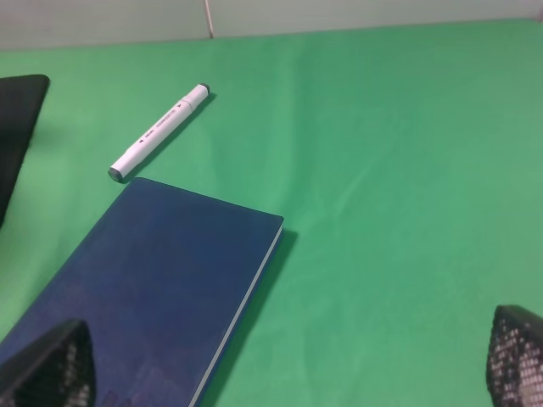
- range the pen at (159, 131) to the notebook at (145, 281) (cm): 18
- distance from the spot at pixel (165, 152) to the spot at pixel (184, 144) (cm): 2
- the pen at (159, 131) camera range (cm): 53
- far object the spot at pixel (184, 144) vs the notebook at (145, 281): spot at pixel (184, 144)
